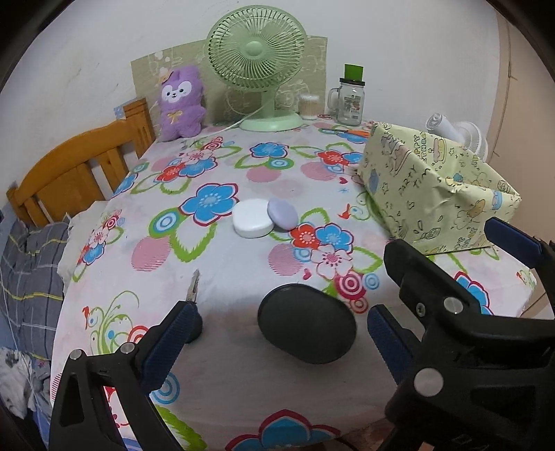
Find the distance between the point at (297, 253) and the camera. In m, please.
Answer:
Somewhere near 0.209 meters.
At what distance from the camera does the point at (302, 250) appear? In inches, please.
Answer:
Around 8.3 inches.
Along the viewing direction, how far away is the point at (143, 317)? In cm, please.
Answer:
16.0 centimeters.
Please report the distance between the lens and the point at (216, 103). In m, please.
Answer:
Roughly 0.524 meters.
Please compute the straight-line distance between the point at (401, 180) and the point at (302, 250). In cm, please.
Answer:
I'd say 12.5 centimeters.
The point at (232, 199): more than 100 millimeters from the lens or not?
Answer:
yes
